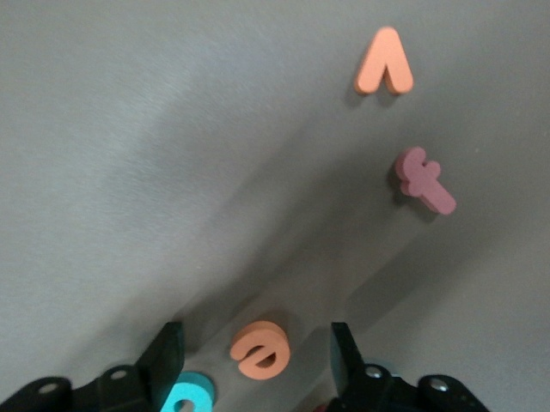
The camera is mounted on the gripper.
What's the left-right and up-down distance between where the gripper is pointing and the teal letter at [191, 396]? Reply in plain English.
Jog 0.03 metres left and 0.02 metres down.
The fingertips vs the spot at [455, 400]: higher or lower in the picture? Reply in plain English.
The fingertips are higher in the picture.
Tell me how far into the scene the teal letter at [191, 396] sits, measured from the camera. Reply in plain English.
I'd say 0.15 metres.
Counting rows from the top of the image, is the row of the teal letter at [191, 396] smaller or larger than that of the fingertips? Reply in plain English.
The row number is larger for the teal letter at [191, 396].
